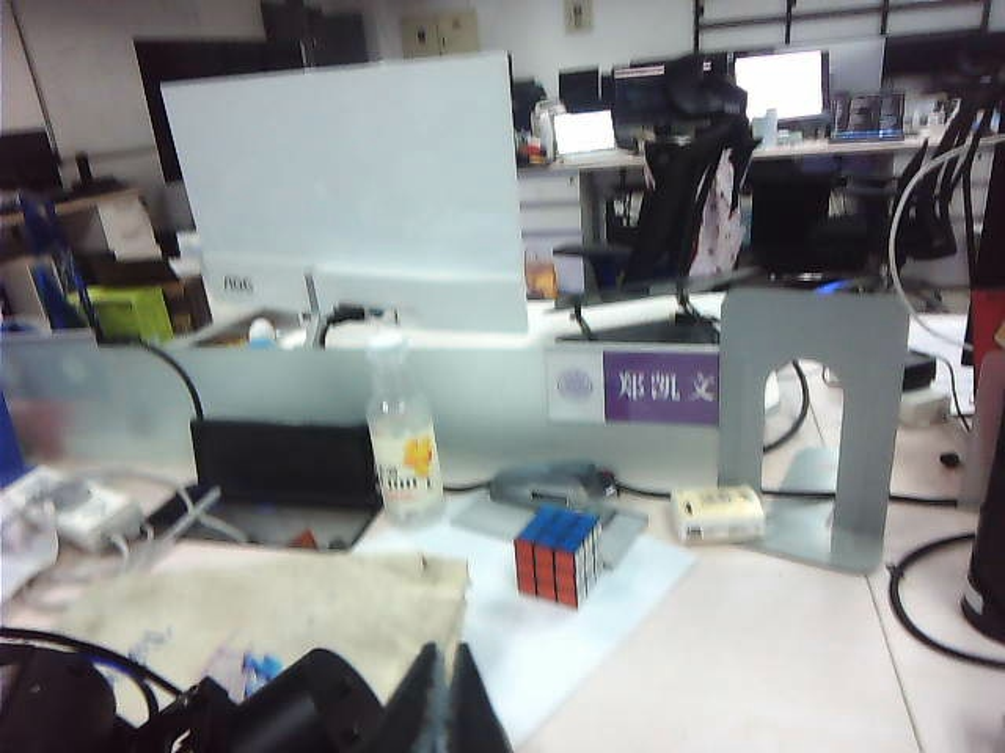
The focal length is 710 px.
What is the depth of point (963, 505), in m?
0.707
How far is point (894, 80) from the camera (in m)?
4.340
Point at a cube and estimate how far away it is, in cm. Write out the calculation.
Location: (556, 548)
Endpoints: (545, 598), (569, 510)
Size in pixels = √((569 - 545)² + (598 - 510)²) = 91 px
True size ≈ 7.8 cm
Distance from the camera = focal length × true size / size in pixels = 710 × 7.8 / 91 = 60.9 cm
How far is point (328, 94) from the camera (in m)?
0.865
